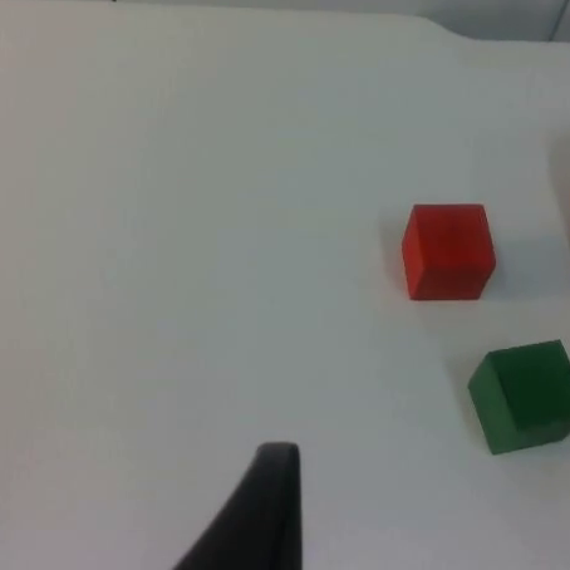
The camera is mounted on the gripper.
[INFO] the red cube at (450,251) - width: 6.4 cm
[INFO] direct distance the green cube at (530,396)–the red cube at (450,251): 10.6 cm
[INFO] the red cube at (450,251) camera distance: 50.3 cm
